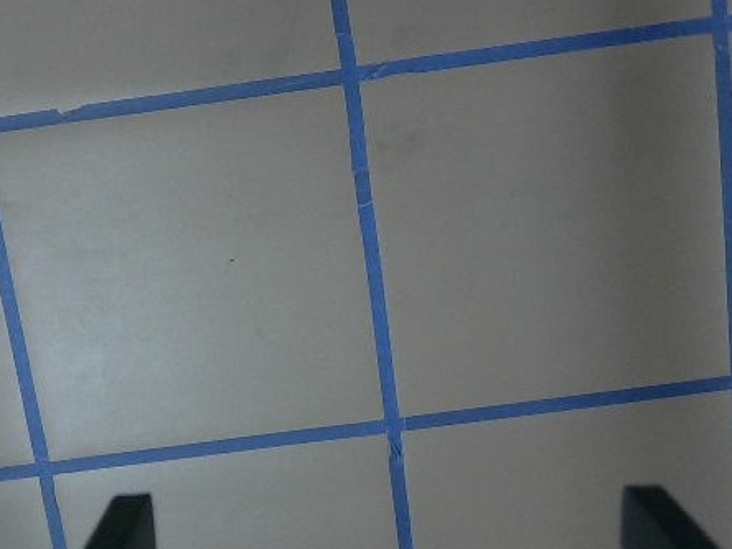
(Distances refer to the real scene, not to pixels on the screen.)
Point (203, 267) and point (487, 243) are 0.19 metres apart.
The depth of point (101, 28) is 0.47 metres.
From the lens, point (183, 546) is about 0.55 metres away.
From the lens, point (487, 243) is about 0.51 metres away.
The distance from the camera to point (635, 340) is 0.53 metres.
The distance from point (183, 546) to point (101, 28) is 0.36 metres.
